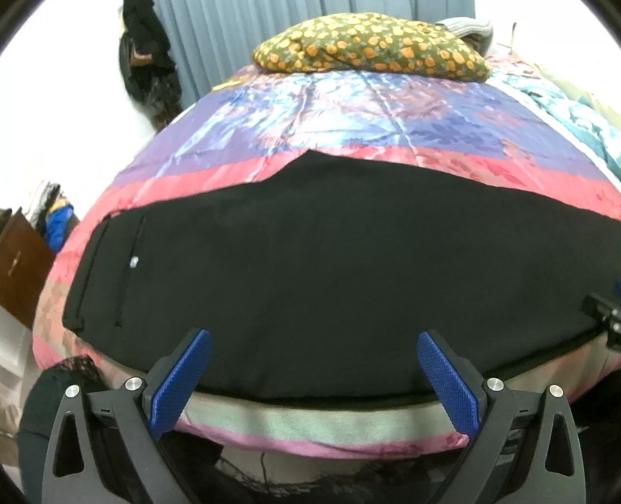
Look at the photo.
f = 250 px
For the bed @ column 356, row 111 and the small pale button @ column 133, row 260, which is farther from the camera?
bed
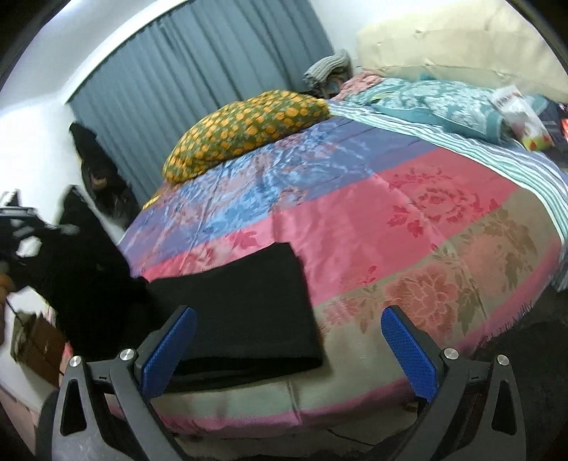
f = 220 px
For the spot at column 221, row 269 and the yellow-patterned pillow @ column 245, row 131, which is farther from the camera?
yellow-patterned pillow @ column 245, row 131
